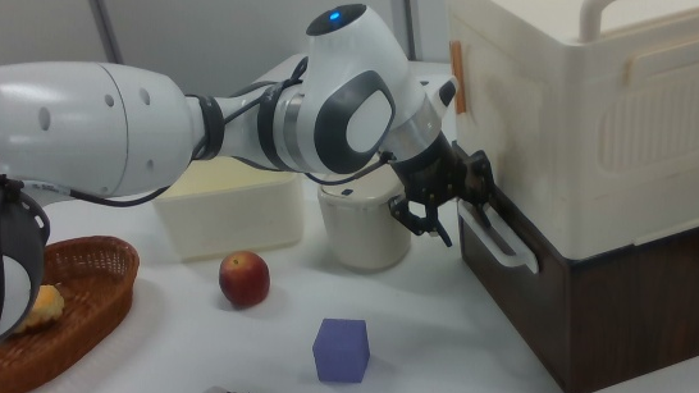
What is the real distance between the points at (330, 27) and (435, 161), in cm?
20.8
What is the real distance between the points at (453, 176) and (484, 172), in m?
0.04
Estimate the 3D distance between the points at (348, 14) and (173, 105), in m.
0.25
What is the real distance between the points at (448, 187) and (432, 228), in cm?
7.0
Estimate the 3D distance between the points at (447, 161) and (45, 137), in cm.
48.4
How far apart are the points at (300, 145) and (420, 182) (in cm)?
18.9
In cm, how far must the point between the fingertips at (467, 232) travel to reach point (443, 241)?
3.6
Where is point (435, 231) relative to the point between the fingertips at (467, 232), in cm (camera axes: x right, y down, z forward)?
-4.4, -0.2, -2.9
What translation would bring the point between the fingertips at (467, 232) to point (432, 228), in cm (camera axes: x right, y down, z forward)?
-5.0, -0.5, -3.2
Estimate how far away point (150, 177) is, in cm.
62.3
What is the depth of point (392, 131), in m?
0.86
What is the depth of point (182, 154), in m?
0.64
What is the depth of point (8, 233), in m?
0.52
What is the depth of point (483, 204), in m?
0.99
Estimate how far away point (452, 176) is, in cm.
95.4
